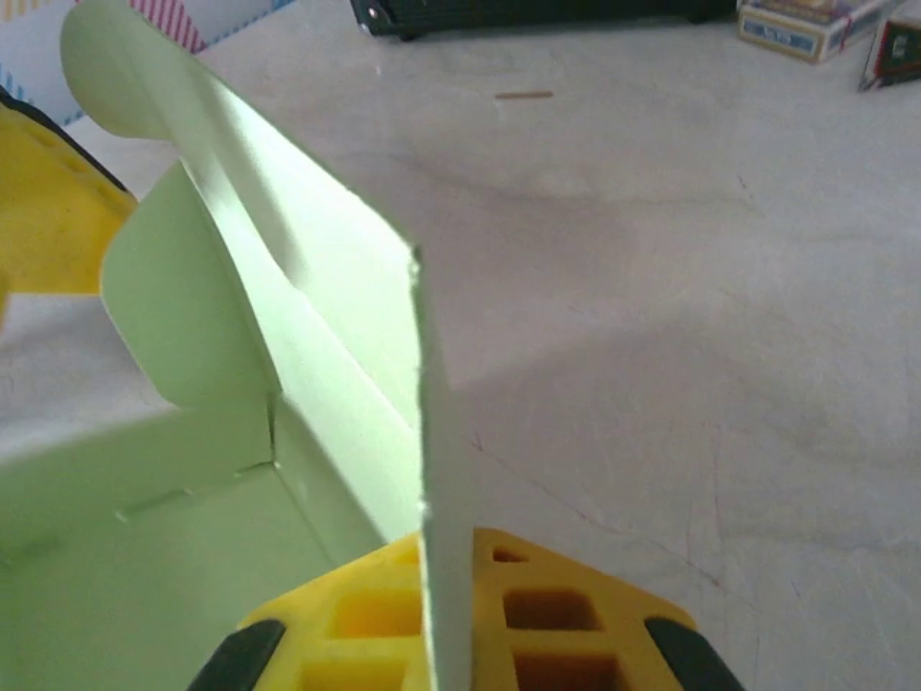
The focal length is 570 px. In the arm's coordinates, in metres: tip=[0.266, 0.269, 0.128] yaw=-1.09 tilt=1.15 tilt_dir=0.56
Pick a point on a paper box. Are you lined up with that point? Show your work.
Paper box: at (183, 526)
Spot straight below the gripper: (530, 680)
Offset right in the picture ~ -0.133 m
Offset up in the picture ~ 0.058 m
Picture right, in the arm's axes = (cos(yaw), sin(yaw)) = (cos(-1.09), sin(-1.09)) = (0.462, -0.887)
Picture up, in the arm's axes = (-sin(yaw), cos(yaw)) = (0.887, 0.462)
Move = offset right * picture right + offset up * picture up = -0.133 * (0.462, -0.887) + 0.058 * (0.887, 0.462) = (-0.010, 0.145) m
Target = tip + move = (0.266, 0.269) + (-0.010, 0.145) = (0.256, 0.414) m
Distance to move = sqrt((-0.010)**2 + 0.145**2) = 0.145 m
Lined up (within 0.02 m)? 0.145 >= 0.02, so no
